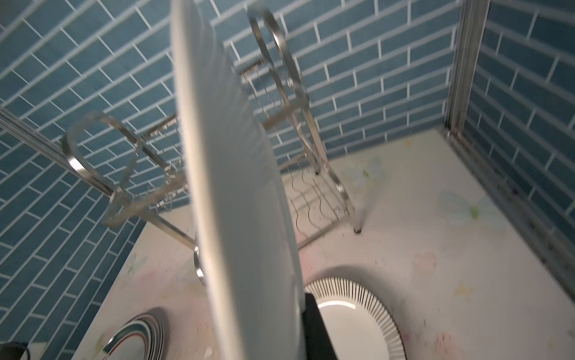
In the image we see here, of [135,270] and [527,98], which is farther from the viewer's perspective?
[135,270]

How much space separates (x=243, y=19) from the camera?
0.439 metres

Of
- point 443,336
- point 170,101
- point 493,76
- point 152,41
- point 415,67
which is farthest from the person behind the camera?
point 170,101

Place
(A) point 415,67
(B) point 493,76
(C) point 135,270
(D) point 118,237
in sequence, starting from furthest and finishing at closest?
(D) point 118,237
(C) point 135,270
(A) point 415,67
(B) point 493,76

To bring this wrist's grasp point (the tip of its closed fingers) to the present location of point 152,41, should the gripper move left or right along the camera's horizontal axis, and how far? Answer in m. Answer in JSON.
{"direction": "left", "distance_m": 0.320}

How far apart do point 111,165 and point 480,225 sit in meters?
1.073

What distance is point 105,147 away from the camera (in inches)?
26.43

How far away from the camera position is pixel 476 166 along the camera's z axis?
0.462m

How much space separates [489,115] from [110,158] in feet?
3.680

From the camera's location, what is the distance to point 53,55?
1.594ft

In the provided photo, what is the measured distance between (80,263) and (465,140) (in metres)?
1.209

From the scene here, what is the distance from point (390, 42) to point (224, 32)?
1.254 ft

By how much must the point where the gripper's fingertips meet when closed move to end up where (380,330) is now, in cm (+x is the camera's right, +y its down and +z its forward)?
(14.2, 16.2, 22.4)

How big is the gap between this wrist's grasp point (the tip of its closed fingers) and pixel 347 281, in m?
0.306

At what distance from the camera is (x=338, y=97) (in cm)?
55.7

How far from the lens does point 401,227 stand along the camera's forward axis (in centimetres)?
43.9

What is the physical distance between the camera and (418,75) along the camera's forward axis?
521 millimetres

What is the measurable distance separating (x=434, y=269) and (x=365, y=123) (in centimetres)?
40.3

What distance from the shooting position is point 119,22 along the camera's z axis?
441 millimetres

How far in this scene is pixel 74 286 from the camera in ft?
2.097

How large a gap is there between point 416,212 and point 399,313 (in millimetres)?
201

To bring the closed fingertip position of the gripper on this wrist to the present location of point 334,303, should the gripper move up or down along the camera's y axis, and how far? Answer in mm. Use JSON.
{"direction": "down", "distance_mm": 151}

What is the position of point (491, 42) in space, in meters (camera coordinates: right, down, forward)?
(0.408, -0.273, 0.409)

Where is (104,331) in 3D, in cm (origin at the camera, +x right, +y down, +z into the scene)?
(-54.6, 39.5, 58.8)

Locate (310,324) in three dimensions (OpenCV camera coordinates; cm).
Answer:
(0.7, 4.7, 7.3)

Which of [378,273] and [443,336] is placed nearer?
[443,336]
